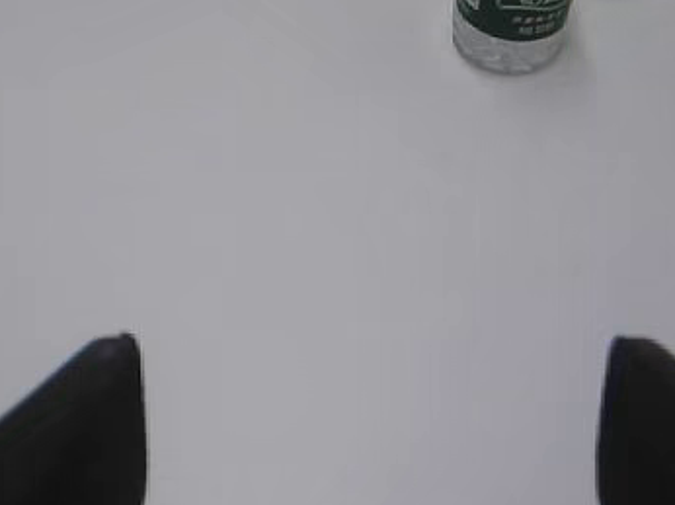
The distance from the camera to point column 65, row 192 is 444 mm.
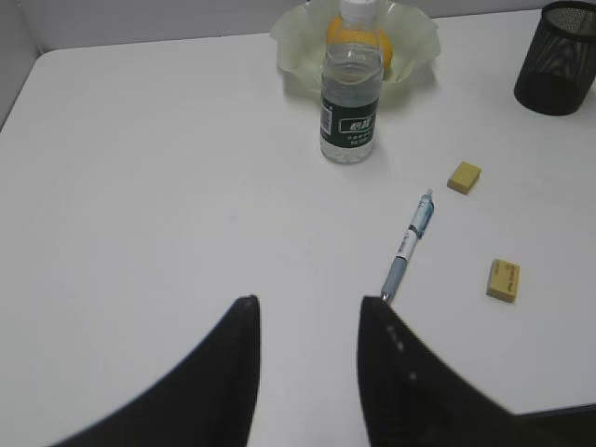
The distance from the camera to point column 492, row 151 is 508 mm.
